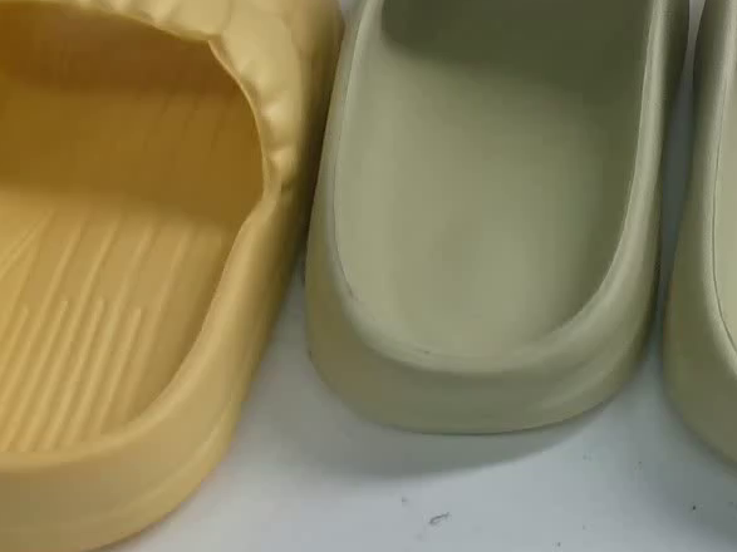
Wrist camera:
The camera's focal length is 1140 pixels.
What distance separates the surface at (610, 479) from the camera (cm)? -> 25.7cm
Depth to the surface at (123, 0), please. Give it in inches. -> 11.8in
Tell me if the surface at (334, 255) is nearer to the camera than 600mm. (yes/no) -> Yes
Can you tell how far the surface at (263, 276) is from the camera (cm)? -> 29.4cm
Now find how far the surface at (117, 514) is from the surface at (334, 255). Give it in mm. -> 75mm
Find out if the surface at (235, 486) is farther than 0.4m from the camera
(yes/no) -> No
